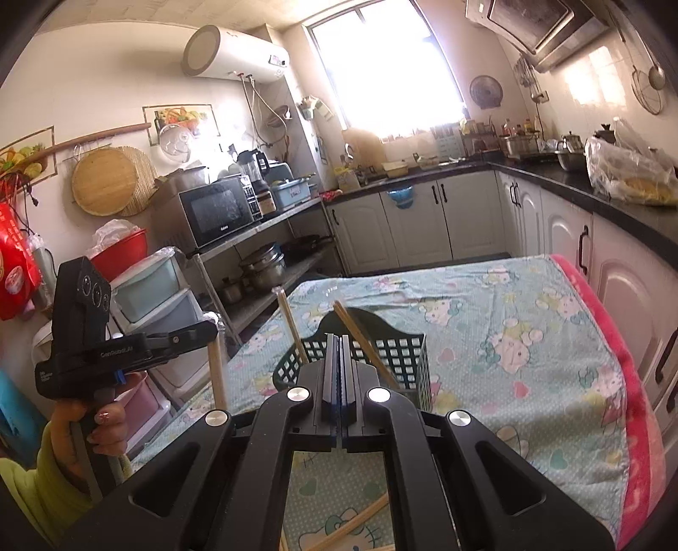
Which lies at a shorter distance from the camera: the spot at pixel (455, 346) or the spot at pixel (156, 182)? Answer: spot at pixel (455, 346)
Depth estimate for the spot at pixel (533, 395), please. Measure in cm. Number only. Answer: 23.9
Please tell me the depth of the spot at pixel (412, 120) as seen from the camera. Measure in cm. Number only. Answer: 191.3
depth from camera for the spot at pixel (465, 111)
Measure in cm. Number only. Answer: 164.6
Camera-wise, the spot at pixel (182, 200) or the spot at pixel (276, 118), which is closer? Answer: spot at pixel (182, 200)
